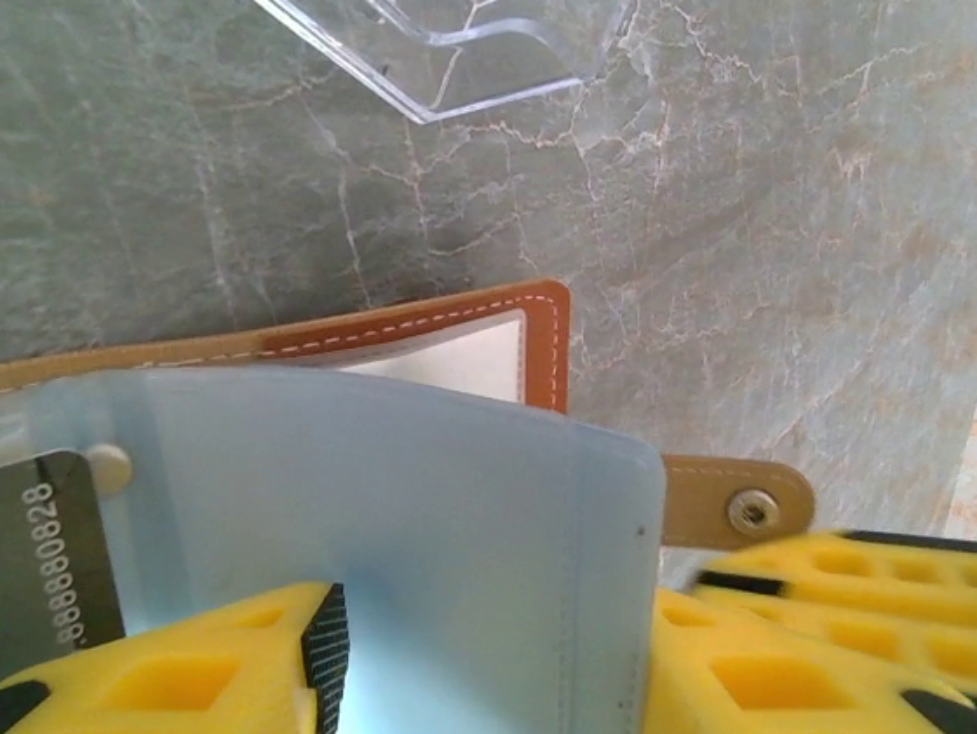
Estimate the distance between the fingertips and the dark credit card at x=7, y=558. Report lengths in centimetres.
about 5.7 centimetres
